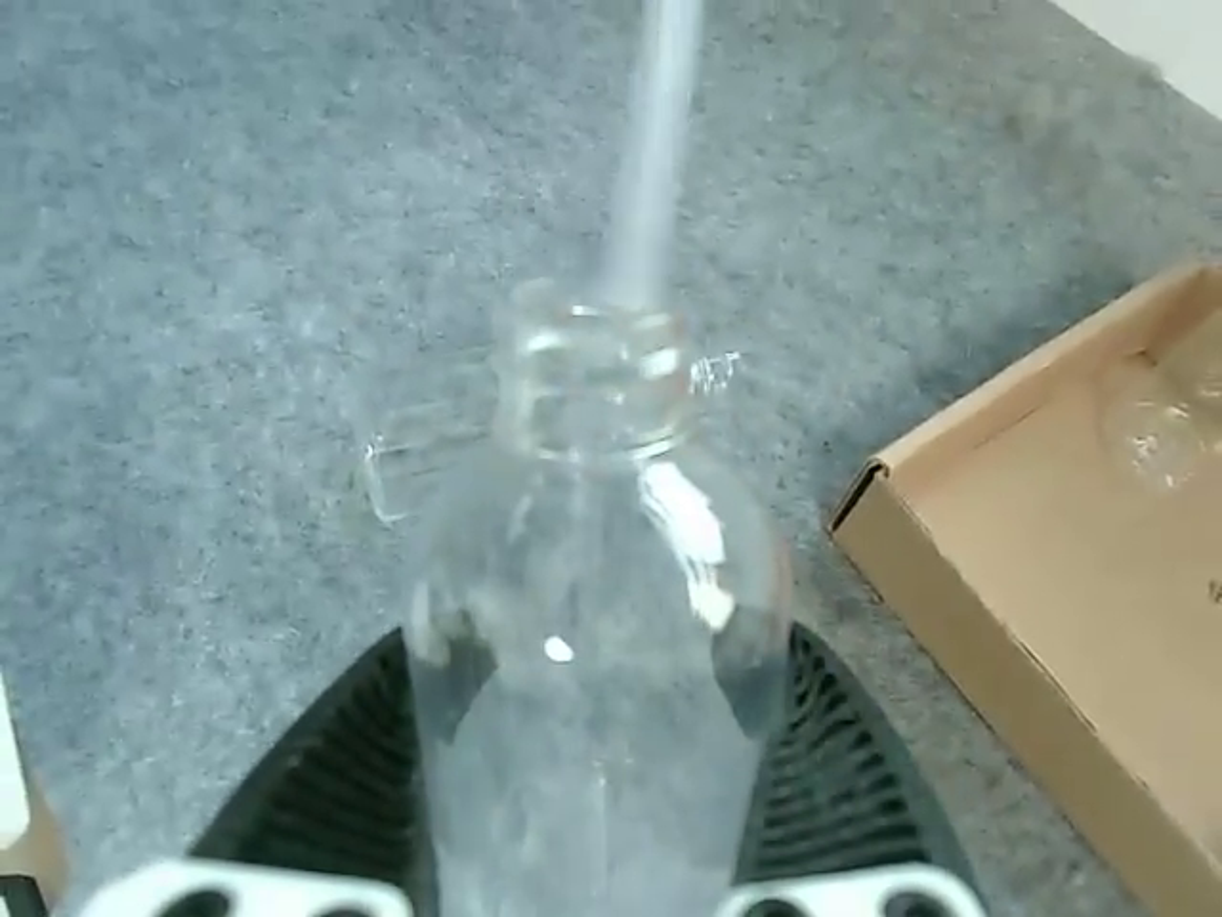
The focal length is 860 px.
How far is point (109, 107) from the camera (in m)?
0.308
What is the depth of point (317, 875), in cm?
8.0
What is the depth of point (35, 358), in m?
0.252
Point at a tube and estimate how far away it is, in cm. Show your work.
Location: (652, 136)
Edges: (624, 148), (685, 157)
Span in pixels = sqrt((685 - 624)**2 + (157 - 148)**2) = 62 px
Real span ~ 2.3 cm
Distance = focal length * real span / span in pixels = 860 * 2.3 / 62 = 31.9 cm
